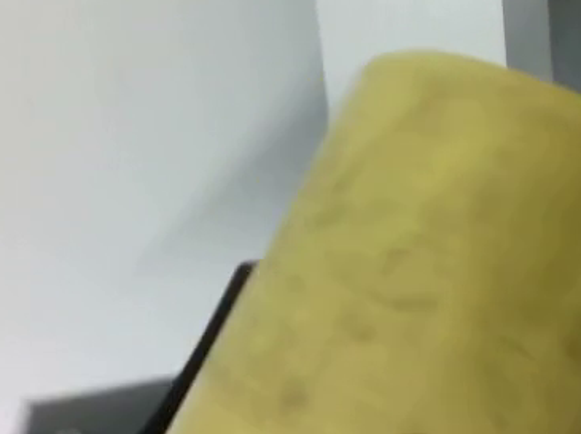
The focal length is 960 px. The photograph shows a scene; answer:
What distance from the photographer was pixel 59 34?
1058 mm

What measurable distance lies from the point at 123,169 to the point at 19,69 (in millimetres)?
153

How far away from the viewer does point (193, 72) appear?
3.594ft

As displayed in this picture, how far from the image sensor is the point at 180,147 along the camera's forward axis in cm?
111.9

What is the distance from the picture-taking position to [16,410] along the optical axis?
3.869 ft

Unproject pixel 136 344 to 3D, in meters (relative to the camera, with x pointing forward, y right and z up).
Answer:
(1.185, -0.188, -0.156)

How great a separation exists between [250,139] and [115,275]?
0.750 feet

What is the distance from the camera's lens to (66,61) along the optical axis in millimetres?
1068

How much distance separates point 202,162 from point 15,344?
30.8 centimetres

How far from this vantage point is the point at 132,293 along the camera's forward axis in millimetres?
1164

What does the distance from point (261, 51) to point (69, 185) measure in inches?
10.43

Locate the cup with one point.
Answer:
[441, 313]

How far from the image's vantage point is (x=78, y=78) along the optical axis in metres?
1.075

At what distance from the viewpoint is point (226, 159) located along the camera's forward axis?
1.134 metres

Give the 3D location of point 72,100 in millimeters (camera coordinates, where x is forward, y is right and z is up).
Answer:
(1081, -238, 127)
